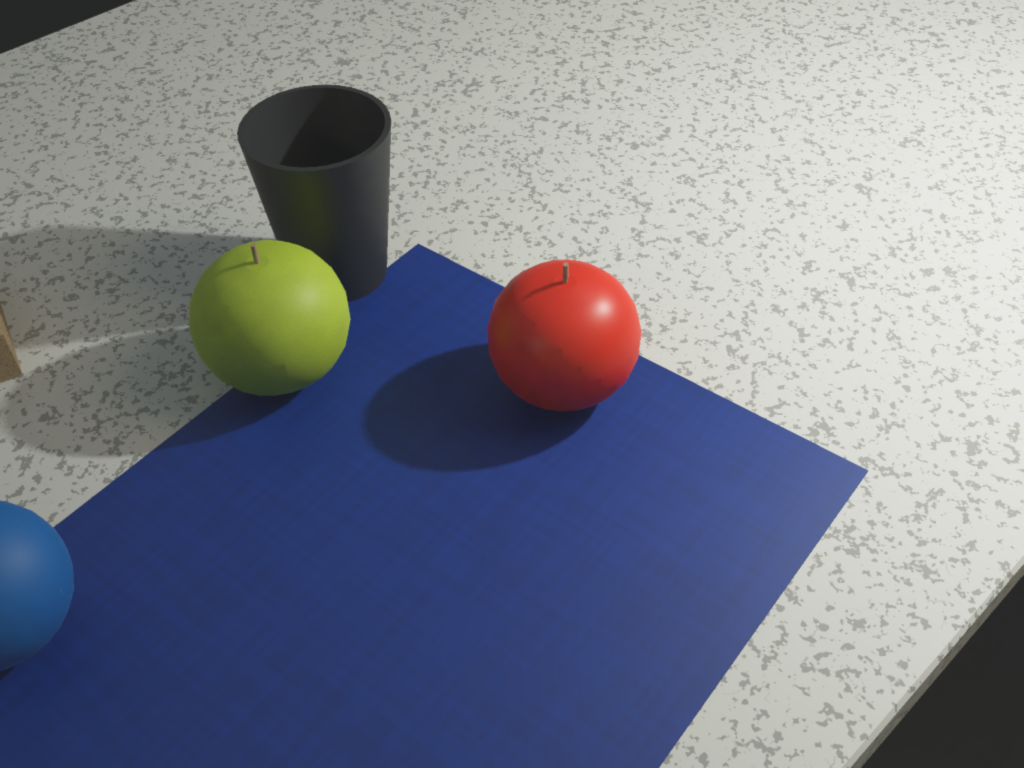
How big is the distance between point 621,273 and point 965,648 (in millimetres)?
797

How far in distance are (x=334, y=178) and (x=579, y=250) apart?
0.513 feet

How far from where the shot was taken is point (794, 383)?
543 mm

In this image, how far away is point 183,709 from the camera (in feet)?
1.40

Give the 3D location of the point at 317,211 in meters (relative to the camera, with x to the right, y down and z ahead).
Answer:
(-0.094, -0.083, 0.533)

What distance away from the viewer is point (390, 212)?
0.64m

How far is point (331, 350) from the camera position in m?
0.52

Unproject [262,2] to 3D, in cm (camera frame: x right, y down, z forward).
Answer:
(-18.4, -28.2, 81.8)

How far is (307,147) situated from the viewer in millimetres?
580

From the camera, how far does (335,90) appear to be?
561 mm

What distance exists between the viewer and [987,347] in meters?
0.56

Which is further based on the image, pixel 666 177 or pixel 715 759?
pixel 666 177

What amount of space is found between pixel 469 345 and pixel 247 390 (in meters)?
0.11

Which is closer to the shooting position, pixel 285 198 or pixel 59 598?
pixel 59 598

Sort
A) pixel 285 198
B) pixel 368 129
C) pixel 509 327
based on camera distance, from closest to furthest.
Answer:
pixel 509 327 < pixel 285 198 < pixel 368 129

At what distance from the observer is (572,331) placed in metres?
0.48

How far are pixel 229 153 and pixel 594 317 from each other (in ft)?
1.02
